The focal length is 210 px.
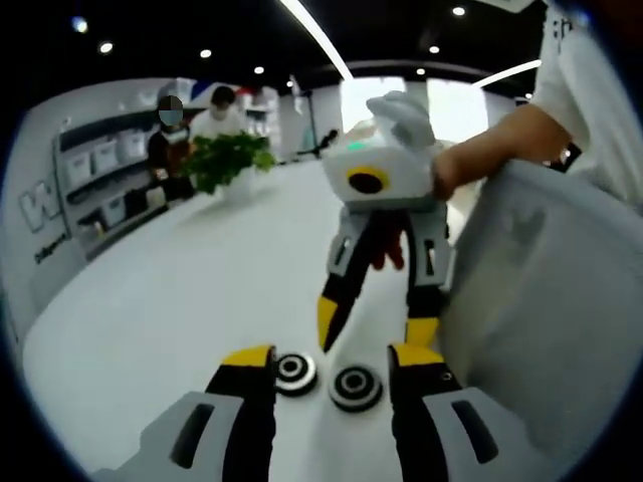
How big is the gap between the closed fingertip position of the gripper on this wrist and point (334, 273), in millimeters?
73

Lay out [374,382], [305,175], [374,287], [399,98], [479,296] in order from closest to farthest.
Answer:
[399,98] → [374,382] → [479,296] → [374,287] → [305,175]

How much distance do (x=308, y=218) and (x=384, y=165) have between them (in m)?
0.409

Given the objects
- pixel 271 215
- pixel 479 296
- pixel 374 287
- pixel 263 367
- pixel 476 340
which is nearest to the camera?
pixel 263 367

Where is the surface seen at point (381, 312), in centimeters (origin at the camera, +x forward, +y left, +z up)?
(23.0, -6.1, -7.5)

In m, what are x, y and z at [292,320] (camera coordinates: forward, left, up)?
(0.235, 0.040, -0.085)

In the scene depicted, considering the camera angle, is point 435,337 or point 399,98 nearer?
point 399,98

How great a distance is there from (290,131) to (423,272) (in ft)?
17.174

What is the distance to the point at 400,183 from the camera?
0.411ft

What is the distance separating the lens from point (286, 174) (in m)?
1.254

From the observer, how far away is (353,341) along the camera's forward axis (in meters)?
0.200

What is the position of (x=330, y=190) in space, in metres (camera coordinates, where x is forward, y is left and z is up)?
(0.742, -0.009, 0.201)

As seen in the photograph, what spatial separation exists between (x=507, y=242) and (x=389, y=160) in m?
0.166

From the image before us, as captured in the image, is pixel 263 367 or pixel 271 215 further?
pixel 271 215

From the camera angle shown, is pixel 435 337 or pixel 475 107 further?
pixel 475 107

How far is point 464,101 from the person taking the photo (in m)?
3.264

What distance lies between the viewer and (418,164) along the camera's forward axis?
116 mm

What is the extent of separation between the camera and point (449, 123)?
3673 millimetres

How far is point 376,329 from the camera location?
8.28 inches

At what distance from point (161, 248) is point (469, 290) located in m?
0.706

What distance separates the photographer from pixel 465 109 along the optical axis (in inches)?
131.80

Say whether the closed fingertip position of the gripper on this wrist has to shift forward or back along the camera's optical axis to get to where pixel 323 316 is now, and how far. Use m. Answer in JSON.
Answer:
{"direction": "forward", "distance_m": 0.058}

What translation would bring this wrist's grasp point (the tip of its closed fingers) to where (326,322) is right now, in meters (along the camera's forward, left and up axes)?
(0.054, 0.005, -0.005)

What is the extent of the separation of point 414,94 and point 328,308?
5346mm

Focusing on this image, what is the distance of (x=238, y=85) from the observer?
293.6cm

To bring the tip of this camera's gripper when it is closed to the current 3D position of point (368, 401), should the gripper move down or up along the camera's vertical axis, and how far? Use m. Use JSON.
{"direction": "down", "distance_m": 0.056}

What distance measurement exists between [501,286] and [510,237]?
2.03 inches
